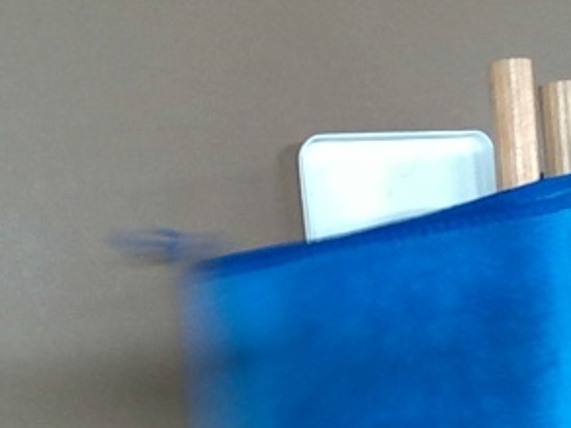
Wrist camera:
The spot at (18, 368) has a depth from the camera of 33.4 cm.
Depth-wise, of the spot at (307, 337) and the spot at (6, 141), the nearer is the spot at (307, 337).
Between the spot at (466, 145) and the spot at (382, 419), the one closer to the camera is the spot at (382, 419).
